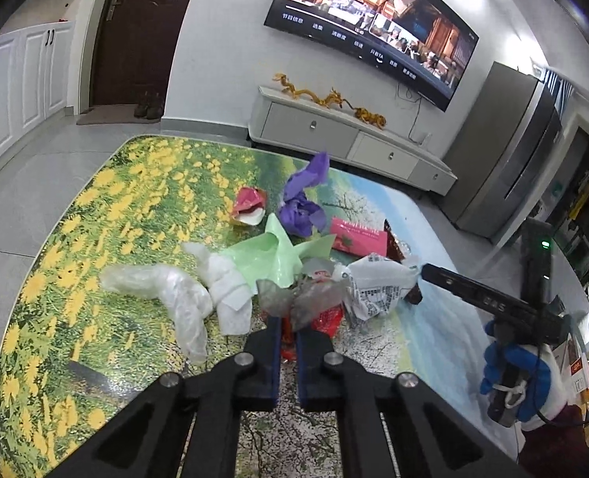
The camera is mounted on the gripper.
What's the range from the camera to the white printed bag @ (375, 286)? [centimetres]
About 21.2 centimetres
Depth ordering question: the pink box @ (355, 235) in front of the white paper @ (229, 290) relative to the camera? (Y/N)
N
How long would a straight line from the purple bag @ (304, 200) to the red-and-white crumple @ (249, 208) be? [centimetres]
About 5.8 centimetres
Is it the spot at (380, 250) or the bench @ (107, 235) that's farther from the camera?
The spot at (380, 250)
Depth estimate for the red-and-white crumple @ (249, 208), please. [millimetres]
About 247 millimetres
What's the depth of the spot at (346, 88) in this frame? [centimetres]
About 142.0 centimetres
